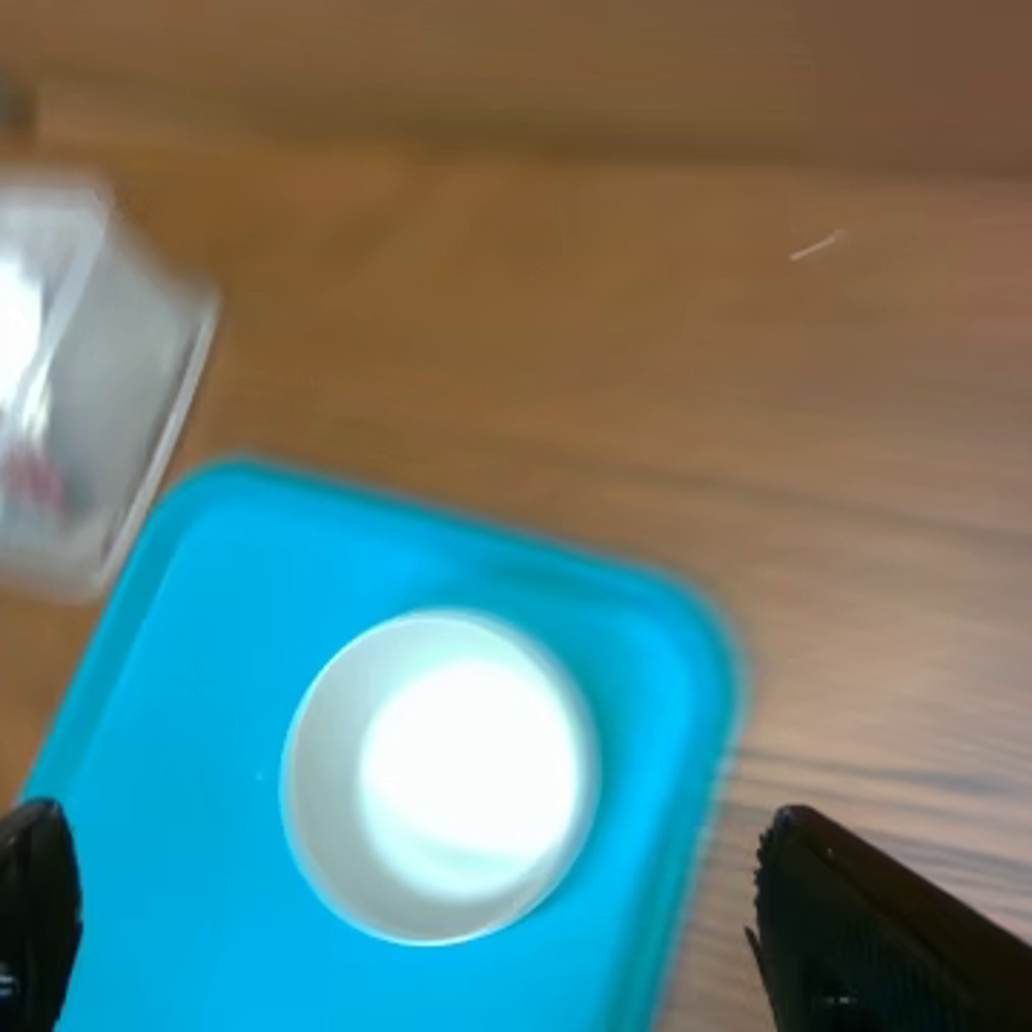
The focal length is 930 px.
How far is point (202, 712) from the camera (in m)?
0.442
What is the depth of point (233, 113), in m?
0.583
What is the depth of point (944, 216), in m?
0.392
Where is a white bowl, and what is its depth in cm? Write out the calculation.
Pixel: (437, 758)
Endpoints: (440, 612), (440, 941)
Size in pixels = 941 - 612 = 329 px
Real size ~ 12.4 cm
Depth = focal length * real size / size in pixels = 930 * 12.4 / 329 = 35.1 cm
